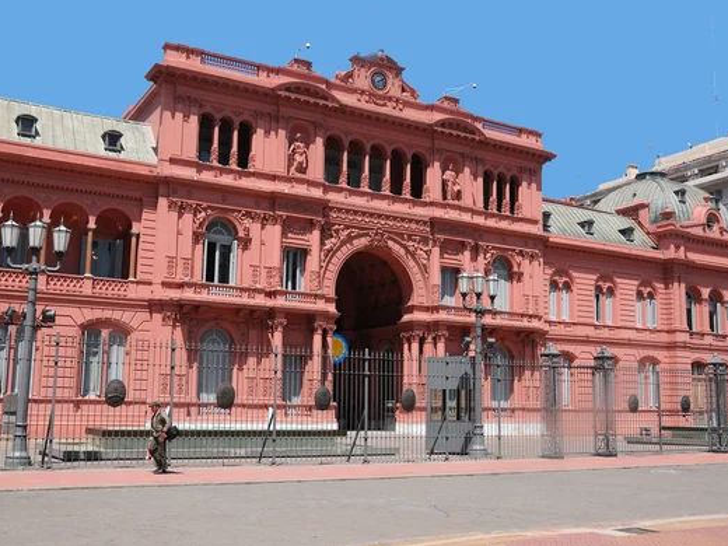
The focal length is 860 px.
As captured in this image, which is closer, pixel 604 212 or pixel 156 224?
pixel 156 224

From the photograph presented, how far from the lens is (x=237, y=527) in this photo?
451 inches

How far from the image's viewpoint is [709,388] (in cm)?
3053

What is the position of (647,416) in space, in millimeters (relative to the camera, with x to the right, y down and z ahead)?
(15932, 8064, 48383)

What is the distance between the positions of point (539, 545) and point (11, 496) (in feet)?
29.3

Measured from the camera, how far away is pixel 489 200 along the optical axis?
44348 millimetres

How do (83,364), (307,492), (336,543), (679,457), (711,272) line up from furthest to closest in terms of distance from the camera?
(711,272) → (83,364) → (679,457) → (307,492) → (336,543)

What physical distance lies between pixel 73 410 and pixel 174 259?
7090mm

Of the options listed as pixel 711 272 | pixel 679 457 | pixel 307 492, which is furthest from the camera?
pixel 711 272

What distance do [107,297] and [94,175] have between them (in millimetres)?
4974

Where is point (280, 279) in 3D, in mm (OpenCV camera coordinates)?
(-3595, 271, 37120)

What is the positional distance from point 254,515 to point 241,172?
26.1m

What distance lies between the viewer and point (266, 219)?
37.4 m

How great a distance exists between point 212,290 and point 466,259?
43.6ft

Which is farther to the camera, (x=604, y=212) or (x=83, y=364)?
(x=604, y=212)

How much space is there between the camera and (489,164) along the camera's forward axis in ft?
146

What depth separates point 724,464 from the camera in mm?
25386

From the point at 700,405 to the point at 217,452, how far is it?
28927 millimetres

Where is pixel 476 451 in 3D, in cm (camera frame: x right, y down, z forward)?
(341, 540, 2605)

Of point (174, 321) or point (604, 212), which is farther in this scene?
point (604, 212)

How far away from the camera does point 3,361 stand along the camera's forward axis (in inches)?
1259

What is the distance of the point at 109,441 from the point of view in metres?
23.6

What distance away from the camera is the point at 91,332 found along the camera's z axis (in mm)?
34174
